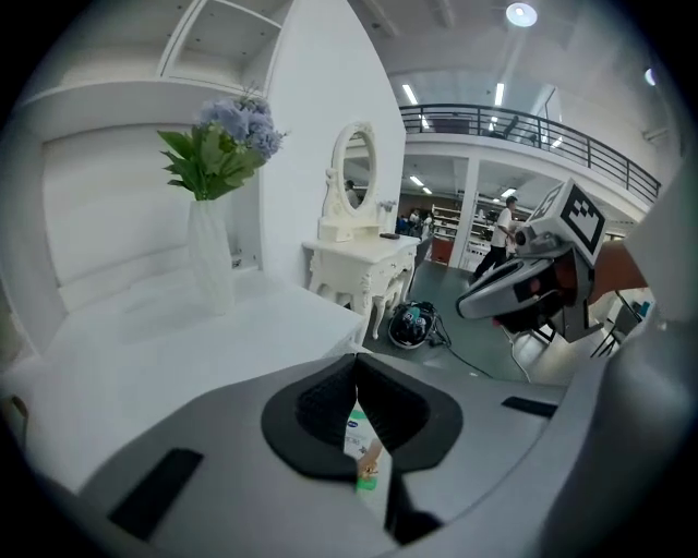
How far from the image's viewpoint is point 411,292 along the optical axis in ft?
6.955

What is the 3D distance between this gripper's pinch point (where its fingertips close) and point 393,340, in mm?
1187

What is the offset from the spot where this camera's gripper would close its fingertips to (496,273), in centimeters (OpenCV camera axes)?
(15.5, -5.8, 3.8)

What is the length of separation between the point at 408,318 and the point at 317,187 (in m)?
1.128

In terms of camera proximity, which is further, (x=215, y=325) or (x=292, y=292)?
(x=292, y=292)

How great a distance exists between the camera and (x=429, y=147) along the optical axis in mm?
2845

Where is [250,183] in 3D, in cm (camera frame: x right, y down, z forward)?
(-30.4, -28.4, 41.5)

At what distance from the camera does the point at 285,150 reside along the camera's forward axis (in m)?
0.613

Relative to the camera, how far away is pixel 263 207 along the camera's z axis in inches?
16.54

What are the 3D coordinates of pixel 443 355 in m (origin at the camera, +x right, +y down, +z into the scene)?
(0.725, 0.619, 1.120)

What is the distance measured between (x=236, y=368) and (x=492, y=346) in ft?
6.233

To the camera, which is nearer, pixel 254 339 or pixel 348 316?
pixel 254 339

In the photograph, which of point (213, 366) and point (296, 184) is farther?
point (296, 184)

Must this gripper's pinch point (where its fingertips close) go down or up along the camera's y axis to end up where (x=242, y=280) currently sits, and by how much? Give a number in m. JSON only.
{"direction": "up", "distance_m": 0.044}

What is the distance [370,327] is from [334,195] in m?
1.028

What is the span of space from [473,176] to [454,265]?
6.494 feet

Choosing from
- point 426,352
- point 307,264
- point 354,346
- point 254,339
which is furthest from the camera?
point 426,352

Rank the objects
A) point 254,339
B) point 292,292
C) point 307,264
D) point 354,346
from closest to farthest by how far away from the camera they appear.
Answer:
point 254,339 < point 354,346 < point 292,292 < point 307,264

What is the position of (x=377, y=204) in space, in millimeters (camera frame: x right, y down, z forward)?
(252, -677, 1445)

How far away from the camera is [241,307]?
0.298m

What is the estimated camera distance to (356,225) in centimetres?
106.6

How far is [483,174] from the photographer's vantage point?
291.9cm

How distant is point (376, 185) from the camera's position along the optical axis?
50.42 inches

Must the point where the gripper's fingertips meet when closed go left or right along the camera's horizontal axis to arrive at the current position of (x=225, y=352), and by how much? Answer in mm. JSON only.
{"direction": "left", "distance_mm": 191}

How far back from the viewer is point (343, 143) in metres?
0.837

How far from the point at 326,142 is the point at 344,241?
1.952 ft

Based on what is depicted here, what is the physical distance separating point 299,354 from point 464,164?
4604 mm
